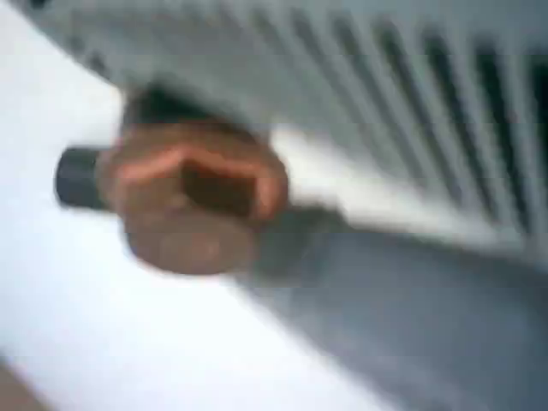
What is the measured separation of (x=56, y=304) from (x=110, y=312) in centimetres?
2.5

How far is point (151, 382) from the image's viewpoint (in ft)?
0.577

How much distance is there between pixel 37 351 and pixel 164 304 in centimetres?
5.8

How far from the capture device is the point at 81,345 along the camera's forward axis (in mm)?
179

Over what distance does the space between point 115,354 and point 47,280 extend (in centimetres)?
5.4

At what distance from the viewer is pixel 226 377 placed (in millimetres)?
184

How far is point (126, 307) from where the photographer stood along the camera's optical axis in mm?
195

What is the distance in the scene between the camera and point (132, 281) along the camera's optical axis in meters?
0.205

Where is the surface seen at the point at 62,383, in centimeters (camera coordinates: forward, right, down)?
(16.8, -9.6, 7.7)

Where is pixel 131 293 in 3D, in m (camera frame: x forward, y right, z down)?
(0.200, -0.079, 0.045)

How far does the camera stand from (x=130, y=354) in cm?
18.1

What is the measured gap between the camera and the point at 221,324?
0.200m

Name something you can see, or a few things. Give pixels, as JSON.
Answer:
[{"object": "bolt", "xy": [193, 197]}]

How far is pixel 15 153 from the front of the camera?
0.795 feet

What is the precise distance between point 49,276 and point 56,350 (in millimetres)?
40
